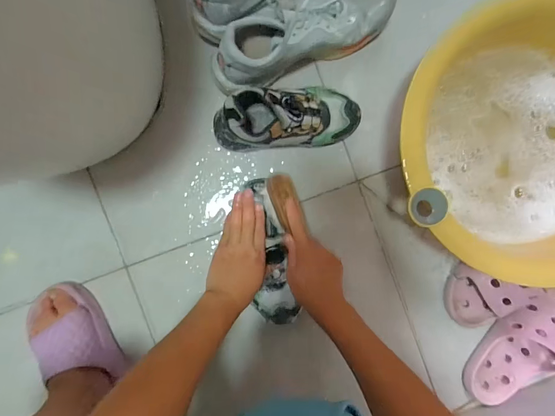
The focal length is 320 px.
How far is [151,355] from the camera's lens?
0.29m

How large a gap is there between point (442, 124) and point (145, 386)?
0.48 meters

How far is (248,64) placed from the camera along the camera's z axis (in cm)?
41.0

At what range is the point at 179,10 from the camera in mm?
496

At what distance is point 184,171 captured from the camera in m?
0.51

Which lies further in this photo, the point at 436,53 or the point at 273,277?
the point at 273,277

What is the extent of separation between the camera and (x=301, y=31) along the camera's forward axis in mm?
427

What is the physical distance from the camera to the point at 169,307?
1.720 feet

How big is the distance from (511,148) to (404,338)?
33.4cm

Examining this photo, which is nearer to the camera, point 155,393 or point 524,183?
point 155,393

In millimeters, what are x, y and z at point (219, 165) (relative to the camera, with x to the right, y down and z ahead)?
(-93, -69, 516)

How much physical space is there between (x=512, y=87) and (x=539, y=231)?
214 mm

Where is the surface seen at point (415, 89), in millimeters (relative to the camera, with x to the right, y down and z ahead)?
(166, -143, 381)

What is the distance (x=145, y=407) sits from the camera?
25.8cm

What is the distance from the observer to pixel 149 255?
510 mm

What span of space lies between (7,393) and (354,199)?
2.269 feet

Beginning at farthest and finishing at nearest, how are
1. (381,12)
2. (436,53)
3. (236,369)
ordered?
(236,369) > (381,12) > (436,53)

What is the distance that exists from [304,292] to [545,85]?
0.46 m

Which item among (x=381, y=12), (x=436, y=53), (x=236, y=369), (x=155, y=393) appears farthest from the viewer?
(x=236, y=369)

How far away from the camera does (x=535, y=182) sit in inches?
18.38

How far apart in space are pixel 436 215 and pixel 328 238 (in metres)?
0.19

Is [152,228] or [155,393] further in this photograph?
[152,228]

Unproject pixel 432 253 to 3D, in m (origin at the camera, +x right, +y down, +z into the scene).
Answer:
(0.253, 0.074, 0.520)
